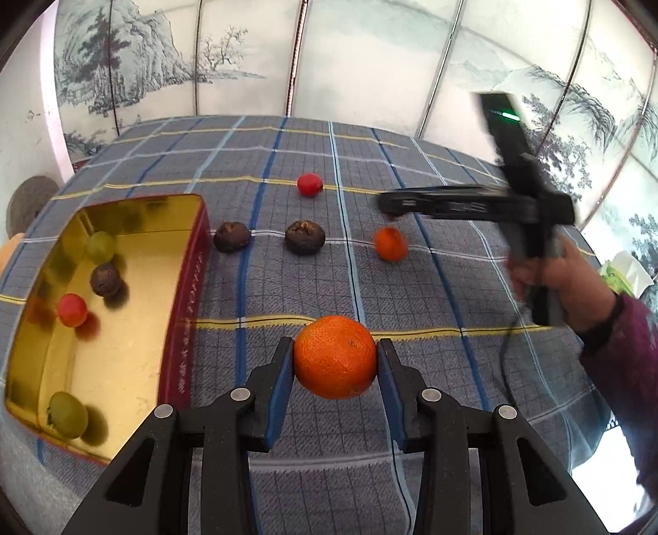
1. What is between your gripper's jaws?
An orange citrus fruit.
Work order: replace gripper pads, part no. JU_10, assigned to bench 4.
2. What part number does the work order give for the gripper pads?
JU_10
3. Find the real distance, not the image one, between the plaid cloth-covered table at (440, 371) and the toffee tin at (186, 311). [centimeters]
21.0cm
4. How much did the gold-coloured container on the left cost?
Can't tell from the photo.
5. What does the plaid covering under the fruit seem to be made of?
Woven fabric.
